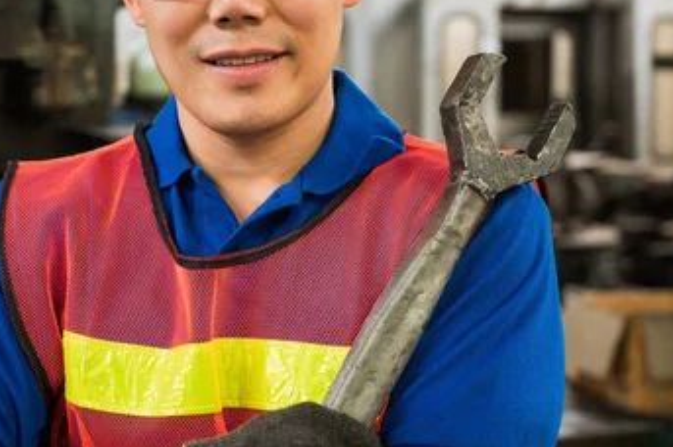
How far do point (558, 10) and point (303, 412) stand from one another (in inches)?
301

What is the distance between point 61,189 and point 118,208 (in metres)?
0.06

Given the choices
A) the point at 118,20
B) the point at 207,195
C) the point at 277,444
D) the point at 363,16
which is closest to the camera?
the point at 277,444

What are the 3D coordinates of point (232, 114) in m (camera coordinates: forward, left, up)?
(1.61, 0.10, 0.10)

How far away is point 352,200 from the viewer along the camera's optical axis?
5.42 ft

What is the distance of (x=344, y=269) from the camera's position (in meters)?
1.61

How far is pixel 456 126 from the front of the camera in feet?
5.28

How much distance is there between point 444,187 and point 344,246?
0.12 meters

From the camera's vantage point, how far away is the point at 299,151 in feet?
5.52

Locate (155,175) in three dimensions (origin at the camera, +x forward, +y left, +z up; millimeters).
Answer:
(1712, 182, 49)

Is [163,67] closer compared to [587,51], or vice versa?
[163,67]

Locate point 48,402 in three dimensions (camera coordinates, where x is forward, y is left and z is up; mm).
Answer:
(1668, 281, -175)

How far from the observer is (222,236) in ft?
5.42

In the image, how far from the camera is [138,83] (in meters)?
4.53

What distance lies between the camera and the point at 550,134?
5.43 feet

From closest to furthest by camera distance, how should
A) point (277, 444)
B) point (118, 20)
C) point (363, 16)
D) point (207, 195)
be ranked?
point (277, 444) → point (207, 195) → point (118, 20) → point (363, 16)

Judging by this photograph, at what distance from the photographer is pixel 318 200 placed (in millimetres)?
1657

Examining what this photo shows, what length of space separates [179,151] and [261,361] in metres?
0.24

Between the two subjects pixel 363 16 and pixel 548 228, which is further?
pixel 363 16

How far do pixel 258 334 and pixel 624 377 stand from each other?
10.4ft

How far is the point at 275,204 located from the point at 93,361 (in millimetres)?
229

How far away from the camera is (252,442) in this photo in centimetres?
143
